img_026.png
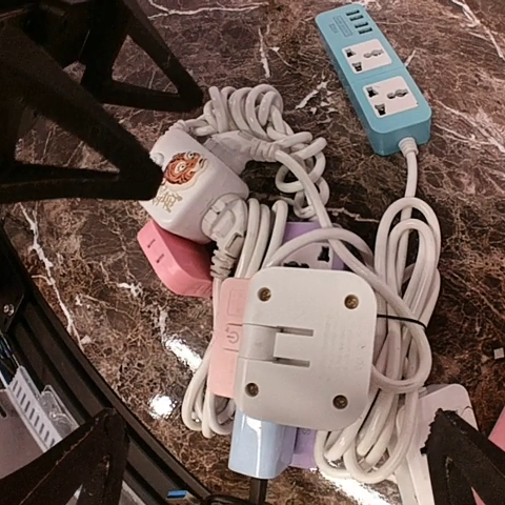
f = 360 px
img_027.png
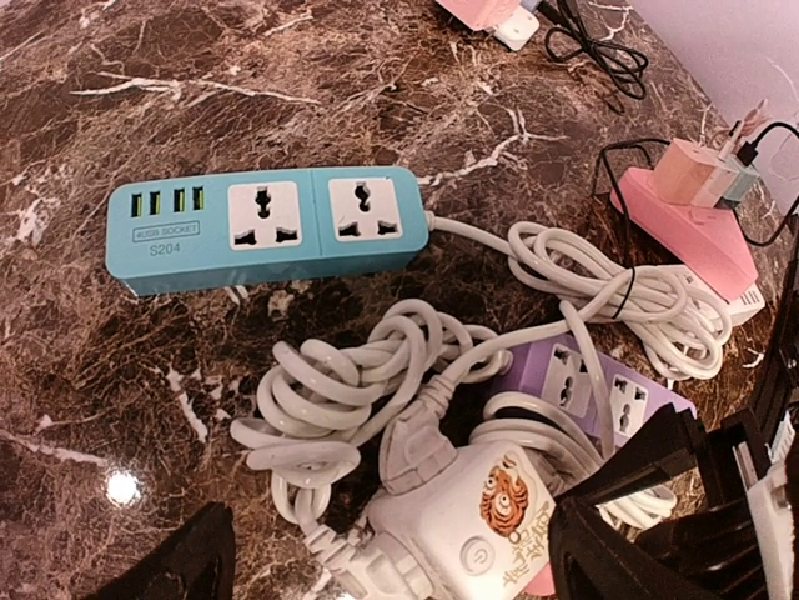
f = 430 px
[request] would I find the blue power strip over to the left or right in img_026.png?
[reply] right
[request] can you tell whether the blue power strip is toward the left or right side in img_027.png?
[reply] left
